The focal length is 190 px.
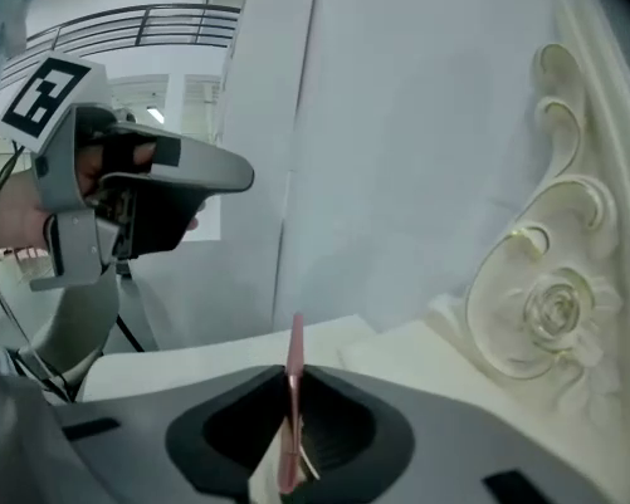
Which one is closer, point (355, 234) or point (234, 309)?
point (355, 234)

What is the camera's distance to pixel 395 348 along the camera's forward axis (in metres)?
0.167

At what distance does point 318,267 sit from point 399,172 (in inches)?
12.64

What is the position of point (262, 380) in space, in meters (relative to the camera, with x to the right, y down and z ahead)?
(-0.025, 0.062, 0.077)

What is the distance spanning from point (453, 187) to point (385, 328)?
0.842 ft

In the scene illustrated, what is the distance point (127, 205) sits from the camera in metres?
0.110

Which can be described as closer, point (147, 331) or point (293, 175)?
point (293, 175)

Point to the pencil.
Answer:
[293,387]

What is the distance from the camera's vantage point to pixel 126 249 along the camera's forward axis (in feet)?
0.368

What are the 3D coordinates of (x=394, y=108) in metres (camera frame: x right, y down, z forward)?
(0.146, -0.258, 0.294)

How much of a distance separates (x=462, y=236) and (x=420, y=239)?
63 mm

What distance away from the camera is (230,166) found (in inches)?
5.00

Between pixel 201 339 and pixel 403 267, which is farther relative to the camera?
pixel 201 339

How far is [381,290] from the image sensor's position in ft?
1.125

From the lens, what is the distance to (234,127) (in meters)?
0.545

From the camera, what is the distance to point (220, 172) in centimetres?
12.2

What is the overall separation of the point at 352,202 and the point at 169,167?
1.193 ft

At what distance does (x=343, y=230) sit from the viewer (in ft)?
1.437
